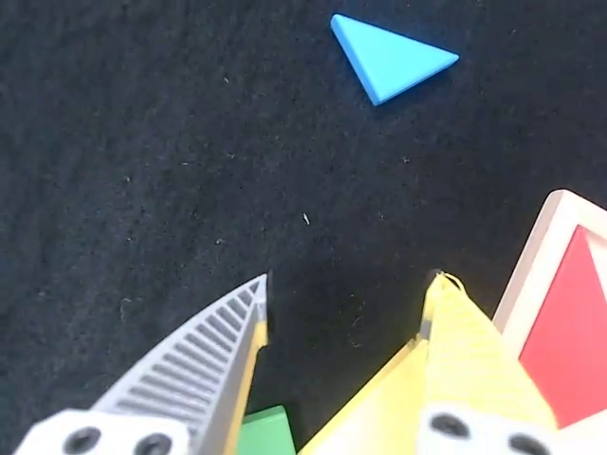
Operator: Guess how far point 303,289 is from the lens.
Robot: I'd say 152 millimeters.
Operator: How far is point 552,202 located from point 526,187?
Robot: Approximately 10 millimeters.
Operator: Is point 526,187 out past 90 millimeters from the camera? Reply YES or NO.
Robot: YES
